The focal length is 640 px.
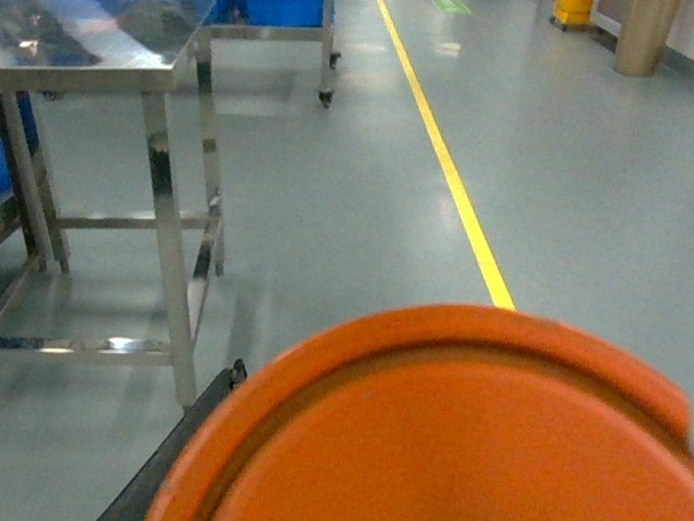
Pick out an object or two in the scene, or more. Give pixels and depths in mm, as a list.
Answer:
- orange cap (453, 485): 93 mm

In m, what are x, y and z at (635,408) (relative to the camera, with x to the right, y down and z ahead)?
(0.039, 0.020, 0.090)

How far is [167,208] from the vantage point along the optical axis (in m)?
1.14

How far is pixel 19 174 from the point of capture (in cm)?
168.3

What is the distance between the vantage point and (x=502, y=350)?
0.10 metres

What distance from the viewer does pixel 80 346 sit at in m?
1.33

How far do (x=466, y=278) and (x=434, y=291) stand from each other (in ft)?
0.45

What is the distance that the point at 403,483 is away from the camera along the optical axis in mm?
92

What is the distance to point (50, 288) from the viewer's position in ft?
6.03

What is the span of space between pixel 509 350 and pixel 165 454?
53 mm

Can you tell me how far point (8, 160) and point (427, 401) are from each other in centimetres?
185.7

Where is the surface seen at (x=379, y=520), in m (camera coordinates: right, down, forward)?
(0.004, 0.036, 0.089)

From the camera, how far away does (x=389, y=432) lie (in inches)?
3.71

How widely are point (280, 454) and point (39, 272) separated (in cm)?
200.8

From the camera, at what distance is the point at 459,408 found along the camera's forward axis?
95 millimetres
